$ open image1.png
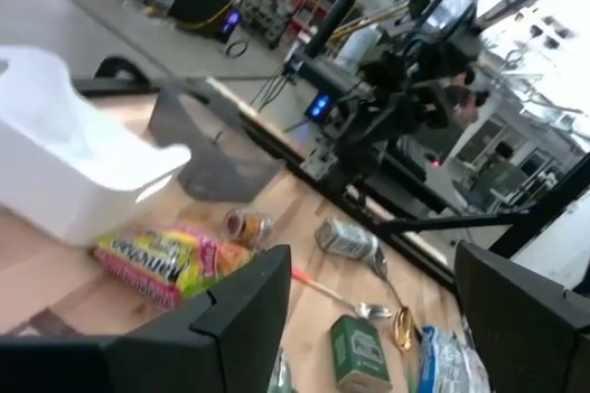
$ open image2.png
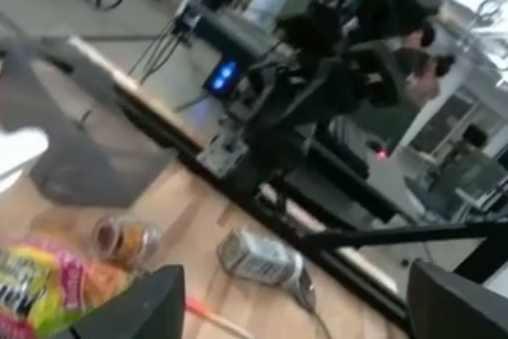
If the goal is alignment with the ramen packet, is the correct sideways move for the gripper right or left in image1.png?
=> left
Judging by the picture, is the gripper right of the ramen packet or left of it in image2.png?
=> right
